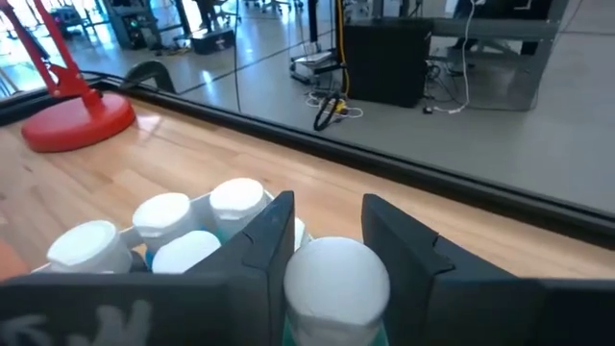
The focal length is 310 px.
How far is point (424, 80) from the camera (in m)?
2.231
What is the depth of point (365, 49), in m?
2.234
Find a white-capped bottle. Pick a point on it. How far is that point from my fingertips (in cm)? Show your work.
Where the fingertips would meet: at (335, 227), depth ≈ 10.9 cm
White-capped bottle: at (335, 279), depth ≈ 7.7 cm
Forward = object depth - fingertip depth = 7.7 - 10.9 = -3.2 cm
Right of the fingertips ≈ -0.3 cm
Down from the fingertips ≈ 0.8 cm
Distance = sqrt(forward^2 + right^2 + down^2) = sqrt((-3.2)^2 + (-0.3)^2 + 0.8^2) = 3.3 cm
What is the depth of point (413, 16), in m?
2.275
